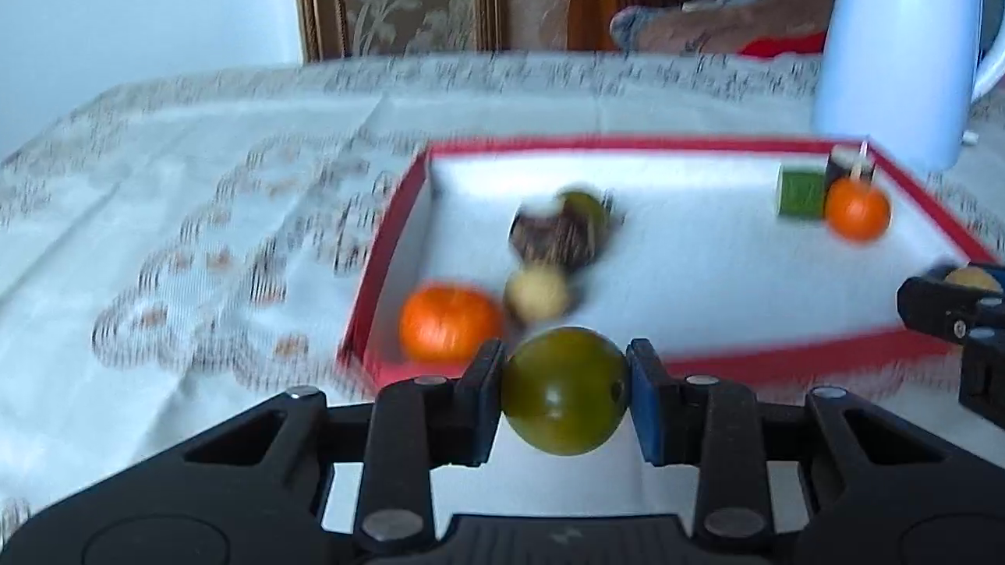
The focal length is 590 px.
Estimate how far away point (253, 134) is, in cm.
48.6
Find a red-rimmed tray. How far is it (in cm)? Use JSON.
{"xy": [747, 294], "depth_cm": 29.5}
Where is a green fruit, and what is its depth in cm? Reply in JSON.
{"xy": [564, 382], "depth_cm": 13.3}
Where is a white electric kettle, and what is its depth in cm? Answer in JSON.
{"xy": [903, 75], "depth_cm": 41.8}
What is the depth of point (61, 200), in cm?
37.6
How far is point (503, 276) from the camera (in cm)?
30.8
